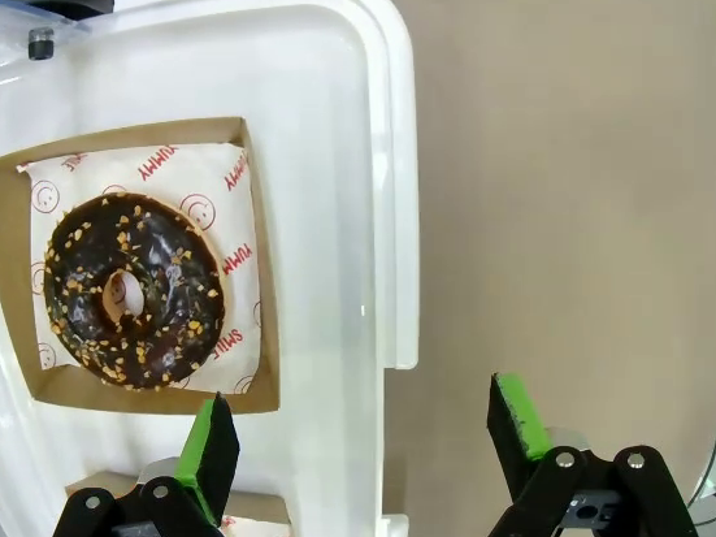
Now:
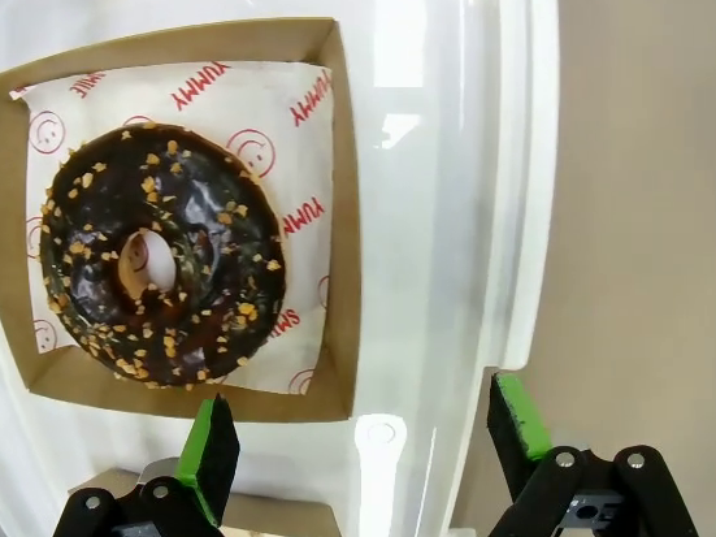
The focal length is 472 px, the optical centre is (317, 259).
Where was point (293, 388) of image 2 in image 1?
[237, 389]
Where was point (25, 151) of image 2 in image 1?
[28, 210]
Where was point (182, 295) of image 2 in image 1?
[148, 316]
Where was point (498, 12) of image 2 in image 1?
[369, 95]
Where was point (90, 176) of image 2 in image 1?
[80, 231]
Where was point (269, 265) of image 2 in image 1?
[209, 293]
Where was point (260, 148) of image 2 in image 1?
[204, 208]
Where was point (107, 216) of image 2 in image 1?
[93, 260]
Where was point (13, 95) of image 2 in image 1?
[19, 169]
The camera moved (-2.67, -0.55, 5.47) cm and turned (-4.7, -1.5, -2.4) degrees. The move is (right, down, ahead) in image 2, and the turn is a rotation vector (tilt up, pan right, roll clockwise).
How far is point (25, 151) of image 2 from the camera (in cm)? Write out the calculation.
Match in image 1: (28, 210)
Lens distortion: too large to triangulate
Estimated depth ≈ 16.5 cm
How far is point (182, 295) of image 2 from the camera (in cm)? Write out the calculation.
Match in image 1: (148, 316)
Lens distortion: too large to triangulate
Estimated depth ≈ 14.7 cm
